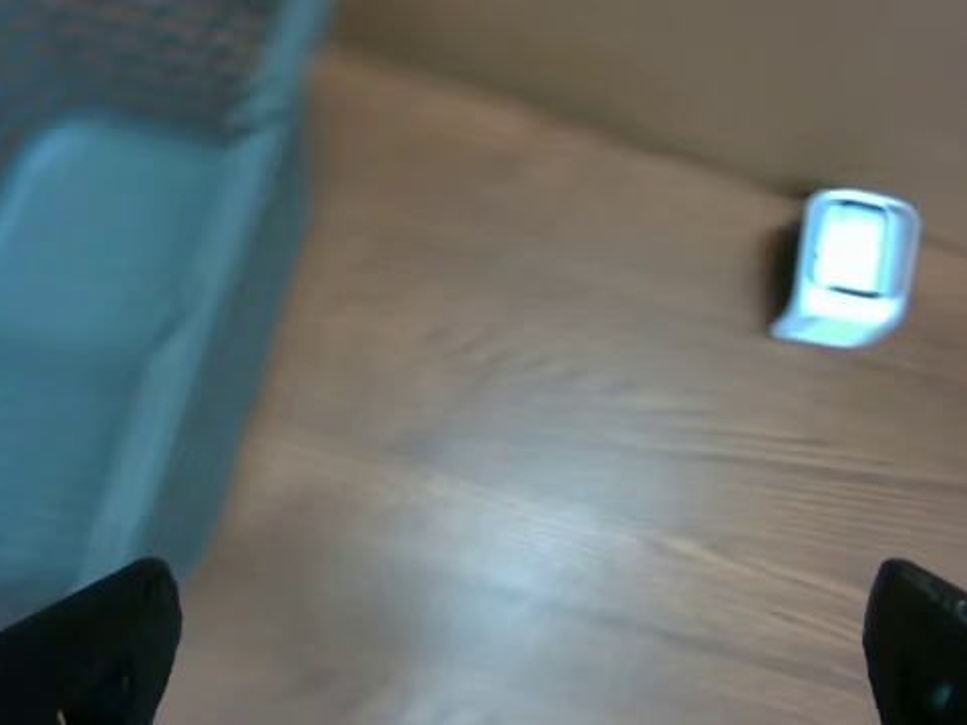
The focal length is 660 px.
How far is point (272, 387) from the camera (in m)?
0.531
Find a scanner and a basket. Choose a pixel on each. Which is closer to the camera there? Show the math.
Scanner: at (845, 266), depth ≈ 57.9 cm
Basket: at (45, 343), depth ≈ 50.4 cm
Compare the depths: 50.4 < 57.9
Answer: basket
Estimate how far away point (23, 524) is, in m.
0.462
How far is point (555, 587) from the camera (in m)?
0.518
